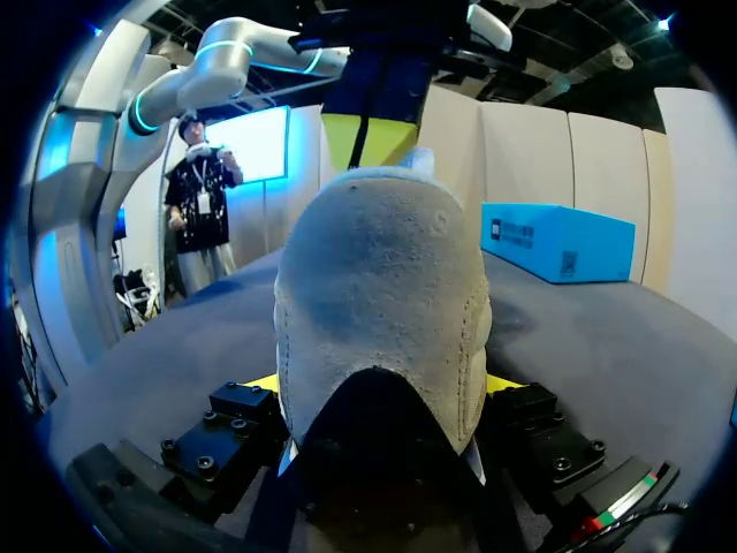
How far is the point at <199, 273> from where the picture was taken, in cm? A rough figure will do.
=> Depth: 118 cm.
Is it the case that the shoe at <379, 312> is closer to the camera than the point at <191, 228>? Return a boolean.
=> True
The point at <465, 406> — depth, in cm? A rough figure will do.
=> Approximately 7 cm.
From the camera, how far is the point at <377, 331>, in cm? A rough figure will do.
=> Close to 6 cm.
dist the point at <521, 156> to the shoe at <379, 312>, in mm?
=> approx 2147 mm
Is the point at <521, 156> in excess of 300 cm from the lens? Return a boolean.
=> False
